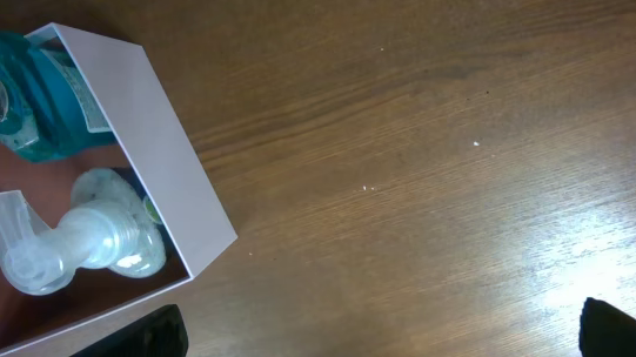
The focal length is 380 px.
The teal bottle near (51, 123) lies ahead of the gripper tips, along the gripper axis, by 15cm.
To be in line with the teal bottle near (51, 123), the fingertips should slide 19cm to the left.
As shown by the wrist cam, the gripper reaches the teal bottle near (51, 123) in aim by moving up.
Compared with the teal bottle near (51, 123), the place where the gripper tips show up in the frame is lower.
